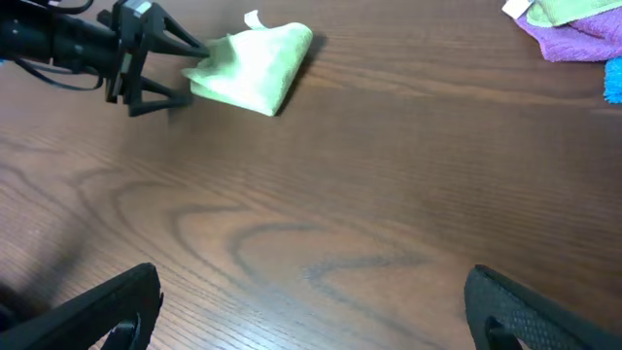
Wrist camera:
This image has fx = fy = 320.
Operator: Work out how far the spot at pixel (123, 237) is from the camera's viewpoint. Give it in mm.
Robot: Around 390 millimetres
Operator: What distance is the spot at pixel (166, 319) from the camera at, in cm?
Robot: Around 32 centimetres
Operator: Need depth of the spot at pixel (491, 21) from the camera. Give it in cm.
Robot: Around 37 centimetres
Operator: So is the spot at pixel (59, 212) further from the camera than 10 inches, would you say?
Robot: Yes
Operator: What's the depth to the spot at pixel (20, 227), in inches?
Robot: Around 18 inches
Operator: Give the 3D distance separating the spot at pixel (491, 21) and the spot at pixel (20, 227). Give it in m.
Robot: Around 0.69 metres
